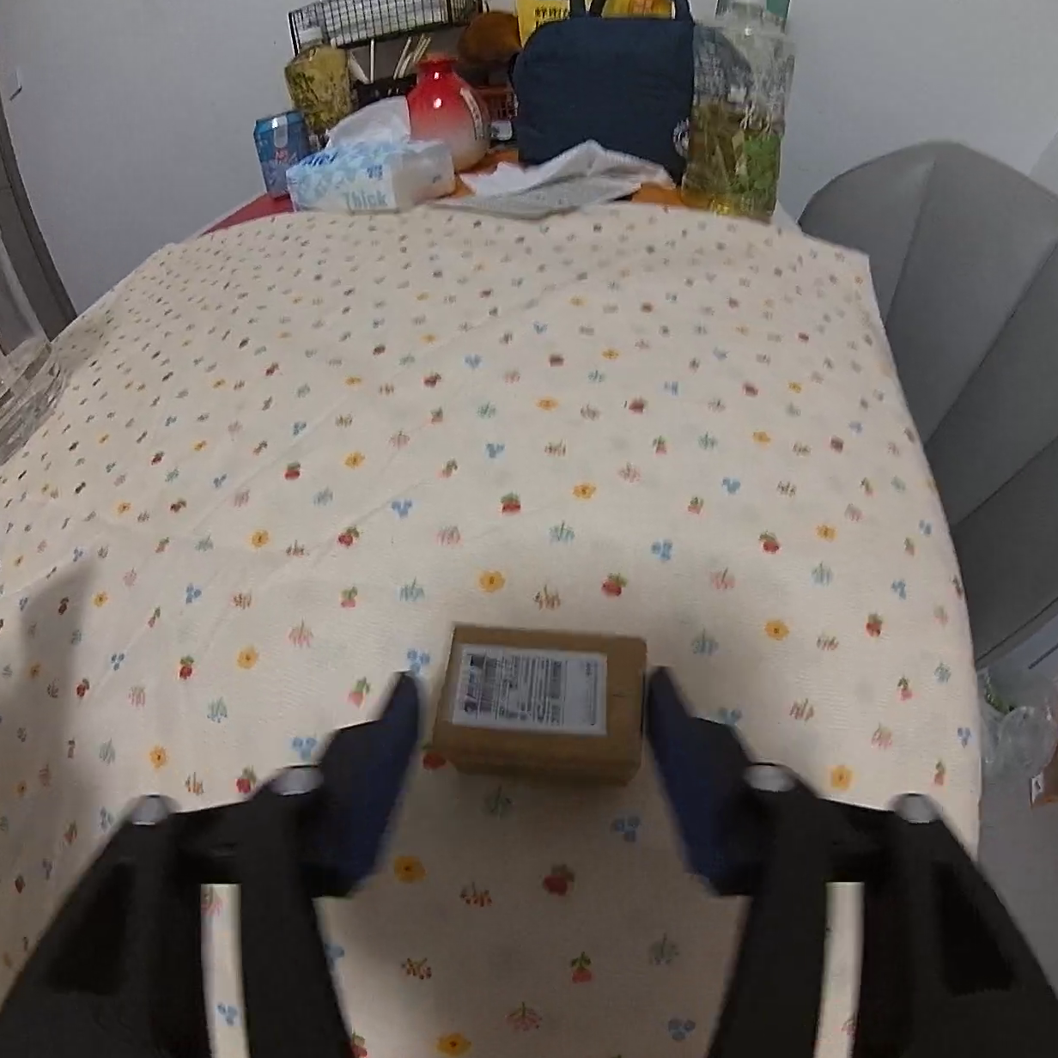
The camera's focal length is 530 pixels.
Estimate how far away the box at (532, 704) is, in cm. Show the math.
Actual span ≈ 4.5 cm
Opposite edges: (439, 698), (642, 712)
Span in pixels = √((642 − 439)² + (712 − 698)²) = 203 px
Depth = focal length × actual span / span in pixels = 530 × 4.5 / 203 = 11.7 cm
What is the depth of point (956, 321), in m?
0.369
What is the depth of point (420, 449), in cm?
20.0
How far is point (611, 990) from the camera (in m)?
0.093
